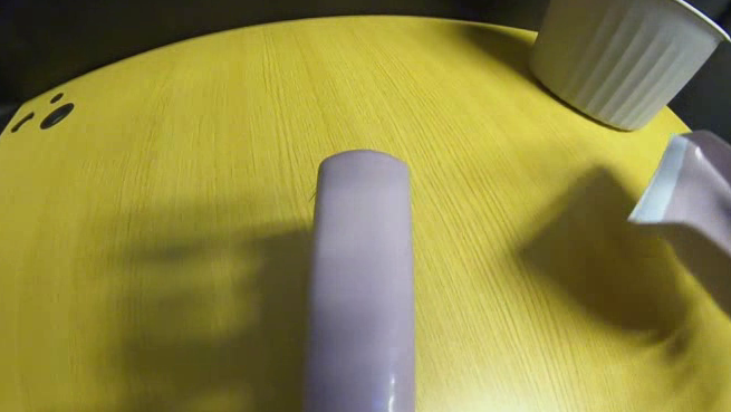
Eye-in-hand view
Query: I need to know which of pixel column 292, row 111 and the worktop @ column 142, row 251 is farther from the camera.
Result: I think pixel column 292, row 111.
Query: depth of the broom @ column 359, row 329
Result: Its depth is about 9.4 cm.
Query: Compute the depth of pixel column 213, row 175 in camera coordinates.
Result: 23.1 cm or so.
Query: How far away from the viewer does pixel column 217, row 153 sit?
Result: Close to 24.4 cm.
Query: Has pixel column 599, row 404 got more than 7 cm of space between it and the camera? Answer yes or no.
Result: yes
